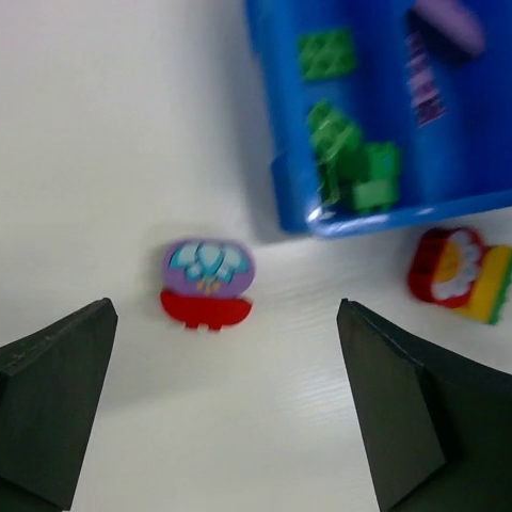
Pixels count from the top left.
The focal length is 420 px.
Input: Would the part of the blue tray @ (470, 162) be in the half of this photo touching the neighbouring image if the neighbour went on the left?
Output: no
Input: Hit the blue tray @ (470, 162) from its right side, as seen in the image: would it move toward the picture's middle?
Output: yes
